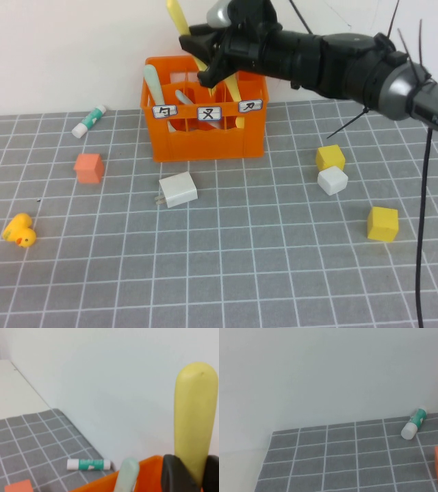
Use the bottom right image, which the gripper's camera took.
<question>How much distance separates the camera from the spot at pixel (418, 337)? Use a full sentence.</question>
<answer>By my estimate, the spot at pixel (418, 337) is 23 in from the camera.</answer>
<question>What's the depth to the spot at pixel (384, 332)? Use a full sentence.</question>
<answer>From the viewpoint of this photo, the spot at pixel (384, 332) is 23 in away.</answer>
<question>Which is the closer of the two, the spot at pixel (431, 468) or the spot at pixel (435, 410)? Use a full sentence.</question>
<answer>Between the spot at pixel (431, 468) and the spot at pixel (435, 410), the one more in the foreground is the spot at pixel (431, 468).</answer>
<question>From where this photo was taken, how far away is the spot at pixel (352, 394)? Use a full sentence.</question>
<answer>Relative to the camera, the spot at pixel (352, 394) sits at a depth of 25 in.</answer>
<question>The spot at pixel (431, 468) to the spot at pixel (227, 487), how far? Use a full sentence.</question>
<answer>A straight line from the spot at pixel (431, 468) to the spot at pixel (227, 487) would be 12 in long.</answer>
<question>Depth estimate for the spot at pixel (227, 487), please. Use a full sentence.</question>
<answer>The spot at pixel (227, 487) appears at a camera distance of 23 in.</answer>
<question>What distance separates the spot at pixel (313, 374) from the camera? Use a full sentence.</question>
<answer>The camera sees the spot at pixel (313, 374) at a depth of 25 in.</answer>
